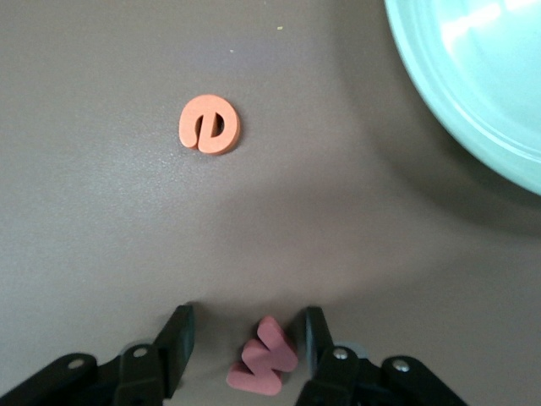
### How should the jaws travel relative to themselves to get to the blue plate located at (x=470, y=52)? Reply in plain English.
91 mm to the right, 124 mm up and 18 mm back to reach the blue plate.

